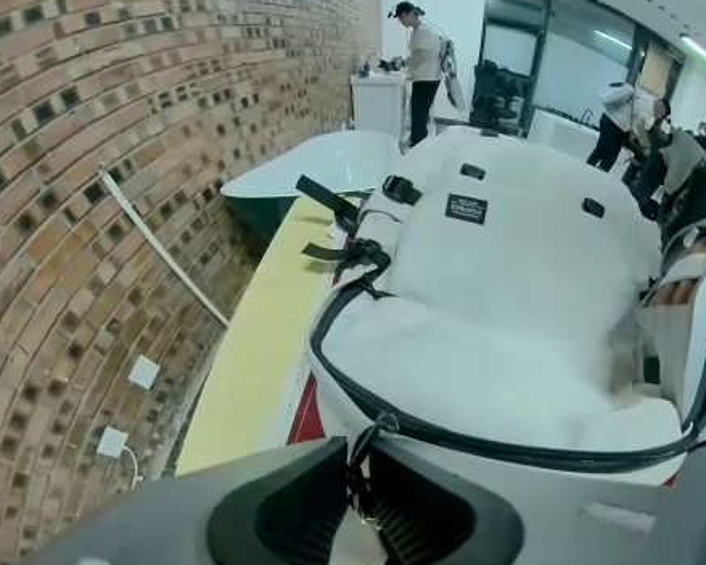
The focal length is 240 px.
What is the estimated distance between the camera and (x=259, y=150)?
1061 mm

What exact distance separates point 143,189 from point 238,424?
0.74 meters

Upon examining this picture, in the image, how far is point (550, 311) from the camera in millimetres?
201

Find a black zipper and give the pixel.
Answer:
[505, 448]

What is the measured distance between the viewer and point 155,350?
64.7cm

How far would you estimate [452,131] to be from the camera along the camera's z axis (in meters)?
0.34

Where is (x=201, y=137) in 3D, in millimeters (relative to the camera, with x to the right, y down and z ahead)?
(-523, -526, 734)

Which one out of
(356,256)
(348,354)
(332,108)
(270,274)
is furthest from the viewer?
(332,108)

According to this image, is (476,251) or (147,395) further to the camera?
(147,395)

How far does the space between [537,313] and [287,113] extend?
1.49 meters

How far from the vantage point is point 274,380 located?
23.8 cm

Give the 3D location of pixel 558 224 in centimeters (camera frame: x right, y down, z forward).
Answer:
(23.2, -7.3, 22.9)

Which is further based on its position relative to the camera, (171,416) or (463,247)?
(171,416)

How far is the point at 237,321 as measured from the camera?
298 millimetres

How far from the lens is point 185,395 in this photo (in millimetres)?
770

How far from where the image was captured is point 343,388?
6.37 inches

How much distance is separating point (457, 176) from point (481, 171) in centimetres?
3.3

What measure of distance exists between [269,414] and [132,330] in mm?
673
